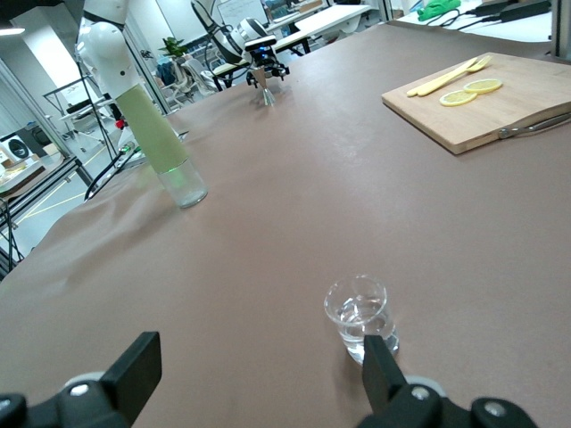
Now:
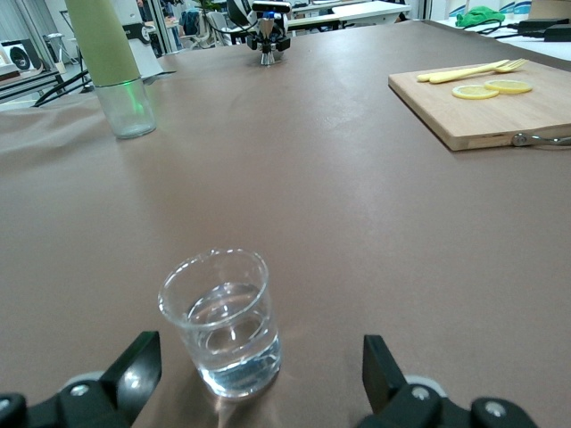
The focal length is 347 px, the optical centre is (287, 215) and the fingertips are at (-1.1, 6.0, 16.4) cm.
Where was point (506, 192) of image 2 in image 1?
[505, 179]
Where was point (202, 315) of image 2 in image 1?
[346, 315]
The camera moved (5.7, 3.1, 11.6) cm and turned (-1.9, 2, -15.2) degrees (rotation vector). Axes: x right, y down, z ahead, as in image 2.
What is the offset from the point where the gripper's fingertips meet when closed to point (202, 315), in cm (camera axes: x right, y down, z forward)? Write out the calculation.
In image 1: (346, 315)
Lens distortion: small
With the camera's turn undone = (346, 315) rotated by (1.9, -2, 15.2) degrees = (307, 313)
Parallax in x = 307 − 202 = 105 px
Pixels from centre = 307 − 287 = 20 px
Depth = (focal length × move right − pixels from centre × move ahead) ÷ parallax = (347 × 5.7 − 20 × 11.6) ÷ 105 = (1977.9 − 232) ÷ 105 = 1745.9 ÷ 105 = 16.6 cm
Right of the camera = (x − centre x) × depth ÷ focal length = (202 − 287) × 16.6 ÷ 347 = -4.1 cm
Down from the camera = (y − centre y) × depth ÷ focal length = (315 − 215) × 16.6 ÷ 347 = 4.8 cm
From the fingertips = (right, down, depth) − fingertips = (-4.1, 4.8, 16.6) − (-1.1, 6.0, 16.4) = (-3.0, -1.2, 0.2) cm
Between the fingers? maybe
